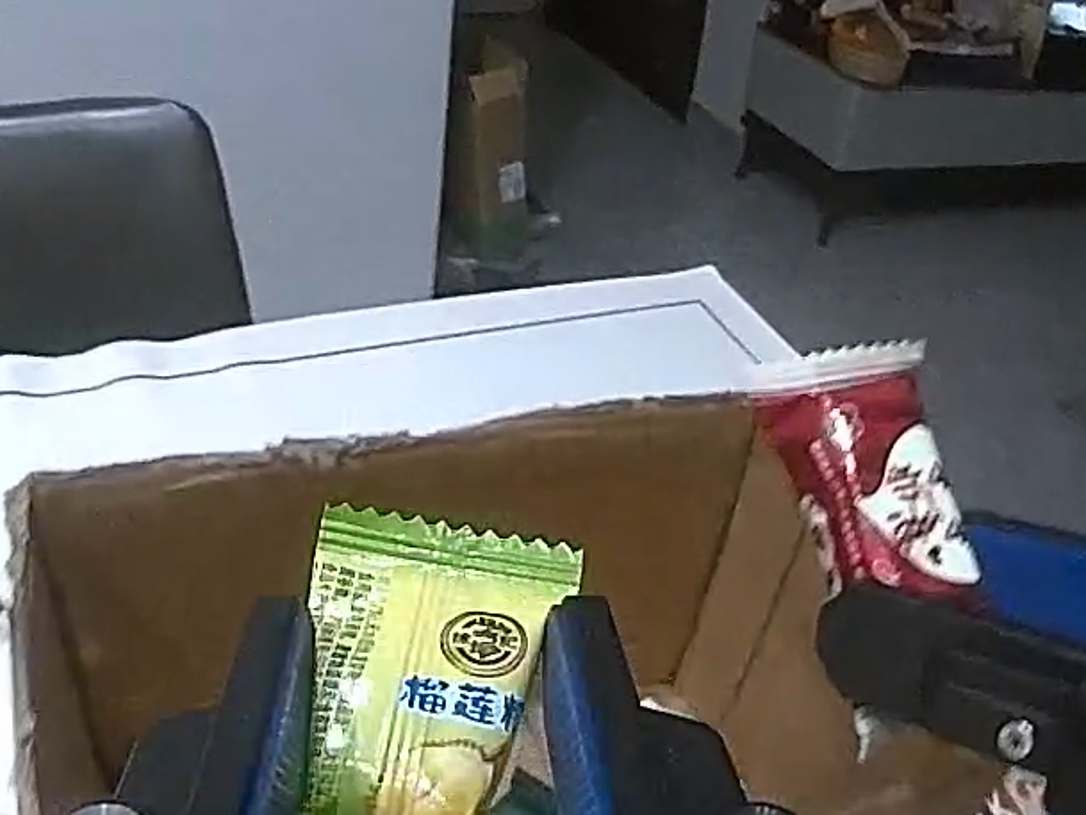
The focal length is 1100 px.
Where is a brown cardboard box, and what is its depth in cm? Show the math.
Pixel: (485, 100)
Edges: (486, 38), (486, 236)
Apparent size = 236 - 38 = 198 px
Actual size: about 28.6 cm
Distance = focal length * actual size / apparent size = 1100 * 28.6 / 198 = 158.9 cm
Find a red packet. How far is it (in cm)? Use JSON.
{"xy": [842, 414], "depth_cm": 16.4}
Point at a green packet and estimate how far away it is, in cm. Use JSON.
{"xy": [425, 616], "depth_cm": 12.2}
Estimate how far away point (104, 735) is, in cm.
34.0
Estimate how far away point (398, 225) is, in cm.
152.7
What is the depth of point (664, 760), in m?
0.091
